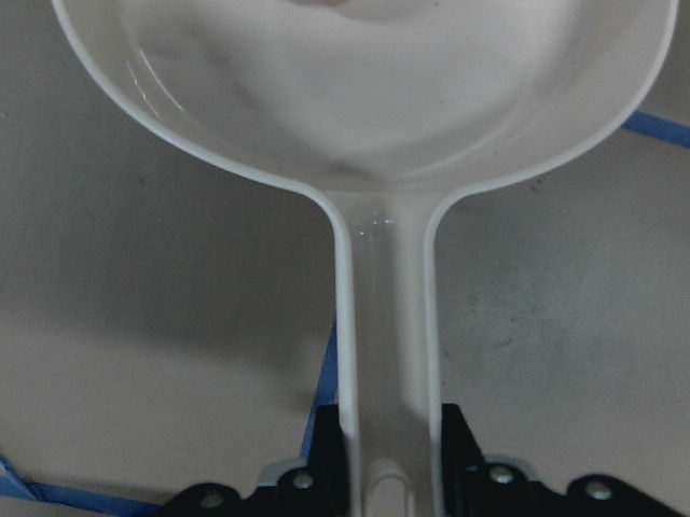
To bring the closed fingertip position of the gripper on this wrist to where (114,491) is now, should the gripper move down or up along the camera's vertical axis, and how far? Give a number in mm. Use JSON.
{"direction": "down", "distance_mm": 52}

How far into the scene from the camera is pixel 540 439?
0.831ft

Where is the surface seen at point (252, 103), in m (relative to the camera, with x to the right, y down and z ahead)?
(-0.038, -0.063, 0.201)

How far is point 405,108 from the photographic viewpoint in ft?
0.68

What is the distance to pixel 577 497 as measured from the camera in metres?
0.10

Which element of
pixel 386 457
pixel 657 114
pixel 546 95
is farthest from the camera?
pixel 657 114

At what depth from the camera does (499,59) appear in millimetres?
210

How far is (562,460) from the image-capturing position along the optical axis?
25.6 cm

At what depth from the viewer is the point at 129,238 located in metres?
0.22

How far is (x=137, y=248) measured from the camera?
223 millimetres

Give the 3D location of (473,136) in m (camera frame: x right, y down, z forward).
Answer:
(0.052, -0.051, 0.205)

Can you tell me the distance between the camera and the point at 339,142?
204mm

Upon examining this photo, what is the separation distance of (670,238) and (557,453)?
122 millimetres

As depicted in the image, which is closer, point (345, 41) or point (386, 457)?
point (386, 457)

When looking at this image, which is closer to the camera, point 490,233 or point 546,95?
point 546,95

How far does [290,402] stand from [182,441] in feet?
0.18

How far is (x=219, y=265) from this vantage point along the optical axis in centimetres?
22.8

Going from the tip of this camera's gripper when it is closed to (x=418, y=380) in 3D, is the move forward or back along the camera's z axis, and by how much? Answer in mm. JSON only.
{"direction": "back", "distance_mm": 19}

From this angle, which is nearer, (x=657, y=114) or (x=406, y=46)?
(x=406, y=46)

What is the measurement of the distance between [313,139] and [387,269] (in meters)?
0.08

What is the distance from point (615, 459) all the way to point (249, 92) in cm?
25.4

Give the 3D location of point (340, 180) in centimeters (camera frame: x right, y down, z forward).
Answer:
(-0.3, -3.1, 19.5)

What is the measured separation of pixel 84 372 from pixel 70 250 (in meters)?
0.06

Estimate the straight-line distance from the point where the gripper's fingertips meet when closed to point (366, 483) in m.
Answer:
0.03

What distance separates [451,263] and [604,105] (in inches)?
3.73

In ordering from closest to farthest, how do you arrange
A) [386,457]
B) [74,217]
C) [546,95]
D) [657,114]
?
[386,457], [546,95], [74,217], [657,114]

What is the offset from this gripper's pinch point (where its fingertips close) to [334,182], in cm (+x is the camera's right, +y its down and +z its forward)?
(-1.7, -8.7, 3.1)
